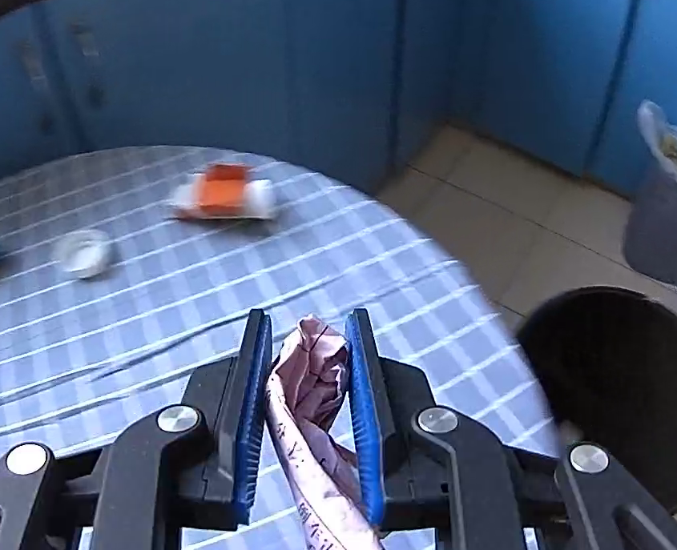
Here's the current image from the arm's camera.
> what depth is point [562, 209] at
Report lengths in mm.
roughly 1231 millimeters
> From point [8, 427], how far is point [13, 46]? Report lengths in mm.
roughly 344 millimeters
> Check which of point [13, 46] and point [349, 356] is farther from the camera.
point [13, 46]
> Point [126, 162] is how far from the camera? Report lengths in mm.
roughly 398 millimeters
> Compare the depth of point [650, 237] and point [611, 190]. Which is farther?
point [611, 190]
> What's the depth of point [8, 427] in this frame? Report lengths in mm.
roughly 242 millimeters
> What is the direct line distance between point [349, 356] and point [562, 209]? Report lengths in mm.
roughly 1286 millimeters
